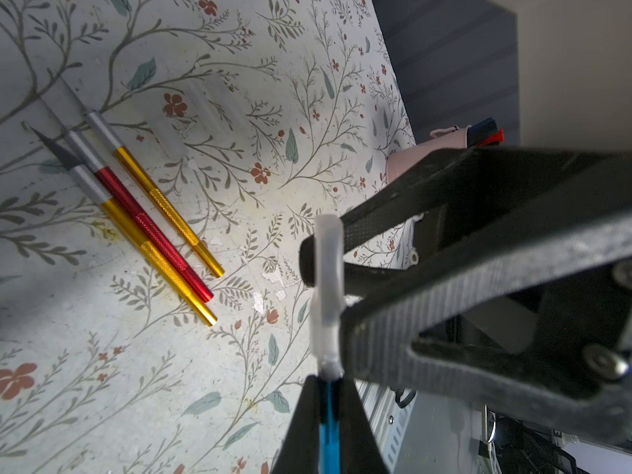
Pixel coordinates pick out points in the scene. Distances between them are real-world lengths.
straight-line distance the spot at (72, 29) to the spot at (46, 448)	0.20 m
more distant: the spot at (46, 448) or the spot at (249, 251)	the spot at (249, 251)
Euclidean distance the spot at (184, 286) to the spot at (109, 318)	0.04 m
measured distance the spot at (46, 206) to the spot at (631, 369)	0.22 m
